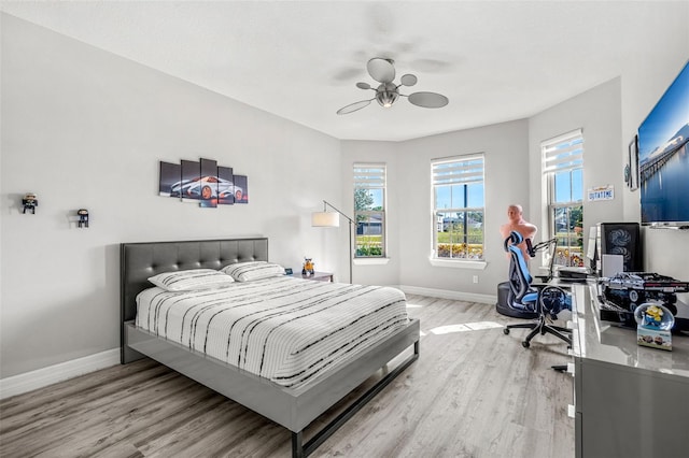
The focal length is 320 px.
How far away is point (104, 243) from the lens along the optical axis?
2742mm

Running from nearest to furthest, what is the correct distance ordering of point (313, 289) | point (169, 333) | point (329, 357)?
point (329, 357) < point (169, 333) < point (313, 289)

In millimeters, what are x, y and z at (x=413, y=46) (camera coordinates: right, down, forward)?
(568, -1494, 2627)

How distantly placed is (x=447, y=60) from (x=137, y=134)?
9.47 ft

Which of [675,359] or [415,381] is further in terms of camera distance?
[415,381]

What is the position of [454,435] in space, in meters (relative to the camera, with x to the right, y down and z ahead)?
(0.64, 1.20, 1.86)

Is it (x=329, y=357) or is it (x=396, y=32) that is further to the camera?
(x=396, y=32)

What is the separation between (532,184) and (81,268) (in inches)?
201

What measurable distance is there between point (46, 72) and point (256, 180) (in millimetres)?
2052

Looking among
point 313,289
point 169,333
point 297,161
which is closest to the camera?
point 169,333

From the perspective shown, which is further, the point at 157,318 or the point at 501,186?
the point at 501,186

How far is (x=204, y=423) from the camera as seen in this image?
199cm

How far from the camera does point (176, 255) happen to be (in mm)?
3109

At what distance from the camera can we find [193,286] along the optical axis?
2.79 metres

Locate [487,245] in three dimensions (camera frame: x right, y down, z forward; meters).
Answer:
(2.15, 0.25, 4.84)

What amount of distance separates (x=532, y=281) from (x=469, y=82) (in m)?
2.19

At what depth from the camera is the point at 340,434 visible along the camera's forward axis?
1866mm

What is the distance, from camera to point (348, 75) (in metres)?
3.14

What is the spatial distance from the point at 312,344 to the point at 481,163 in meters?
4.17

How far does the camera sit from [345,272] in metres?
5.45

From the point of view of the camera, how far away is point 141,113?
2.97 m

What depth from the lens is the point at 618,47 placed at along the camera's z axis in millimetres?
2625

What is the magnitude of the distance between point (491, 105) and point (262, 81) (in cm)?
274
